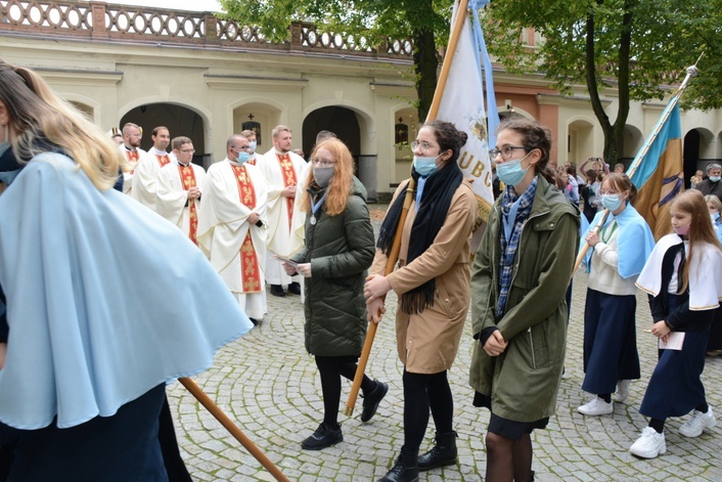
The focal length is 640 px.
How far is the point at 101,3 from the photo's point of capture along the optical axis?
53.6 ft

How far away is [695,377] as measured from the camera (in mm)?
4066

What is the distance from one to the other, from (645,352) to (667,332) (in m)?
2.35

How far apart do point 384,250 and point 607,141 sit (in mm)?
14644

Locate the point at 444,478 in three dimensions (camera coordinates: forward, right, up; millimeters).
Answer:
(3570, 469, -1334)

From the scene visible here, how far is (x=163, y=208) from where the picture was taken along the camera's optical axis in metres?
8.64

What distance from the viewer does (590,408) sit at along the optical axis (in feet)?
15.1

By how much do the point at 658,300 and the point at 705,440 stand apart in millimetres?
1001

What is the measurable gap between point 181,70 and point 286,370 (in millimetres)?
14258

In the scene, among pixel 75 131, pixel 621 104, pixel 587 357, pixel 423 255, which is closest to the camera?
pixel 75 131

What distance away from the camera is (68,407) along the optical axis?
1.59m

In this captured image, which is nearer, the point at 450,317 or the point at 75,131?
the point at 75,131

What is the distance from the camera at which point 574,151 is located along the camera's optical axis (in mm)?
26928

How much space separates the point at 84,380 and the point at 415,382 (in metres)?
2.03

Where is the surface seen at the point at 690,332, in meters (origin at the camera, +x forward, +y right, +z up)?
(4.02, 2.09, -0.58)

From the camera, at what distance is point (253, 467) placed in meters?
3.72

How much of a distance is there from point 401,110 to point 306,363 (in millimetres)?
17491

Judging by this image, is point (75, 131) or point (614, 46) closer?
point (75, 131)

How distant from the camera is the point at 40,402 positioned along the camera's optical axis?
1.59 meters

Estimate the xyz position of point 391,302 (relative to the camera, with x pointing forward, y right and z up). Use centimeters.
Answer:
(834, 40, -81)

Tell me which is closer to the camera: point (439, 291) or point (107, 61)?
point (439, 291)

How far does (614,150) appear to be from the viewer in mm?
16388

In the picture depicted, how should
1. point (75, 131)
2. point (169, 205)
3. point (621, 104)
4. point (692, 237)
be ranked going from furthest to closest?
point (621, 104), point (169, 205), point (692, 237), point (75, 131)
